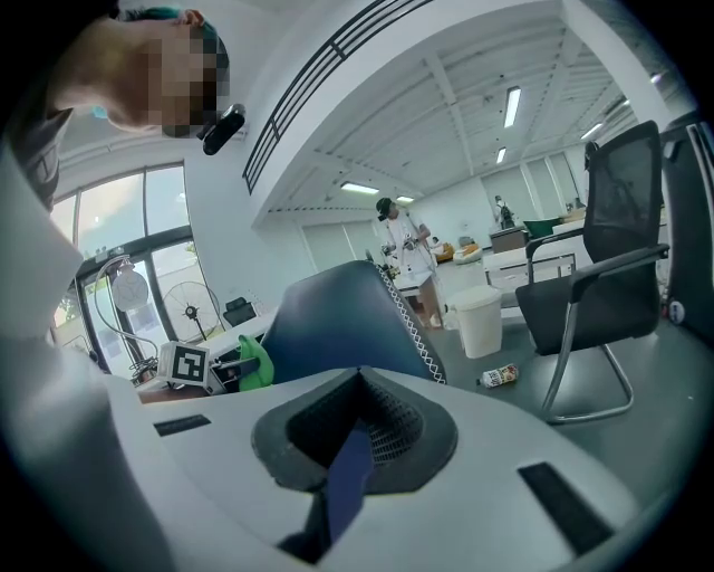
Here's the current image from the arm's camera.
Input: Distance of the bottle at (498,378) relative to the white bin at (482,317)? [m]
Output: 0.3
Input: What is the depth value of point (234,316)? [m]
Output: 2.3
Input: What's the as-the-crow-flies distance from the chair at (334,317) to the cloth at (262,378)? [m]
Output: 0.2
